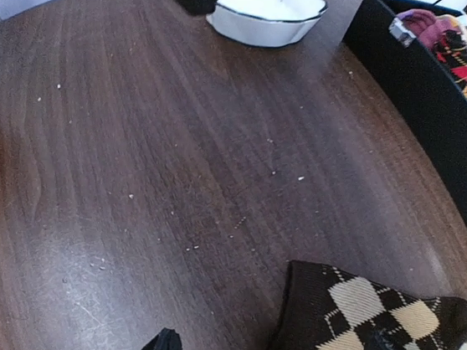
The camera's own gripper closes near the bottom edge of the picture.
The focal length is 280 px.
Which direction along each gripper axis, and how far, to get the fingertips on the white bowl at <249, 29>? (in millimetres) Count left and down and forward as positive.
(+19, -133, +217)

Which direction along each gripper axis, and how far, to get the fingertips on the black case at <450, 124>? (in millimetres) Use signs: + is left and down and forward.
(-170, -57, +169)

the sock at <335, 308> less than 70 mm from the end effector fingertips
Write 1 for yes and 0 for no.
0

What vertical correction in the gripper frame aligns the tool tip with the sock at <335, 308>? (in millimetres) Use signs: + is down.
+56

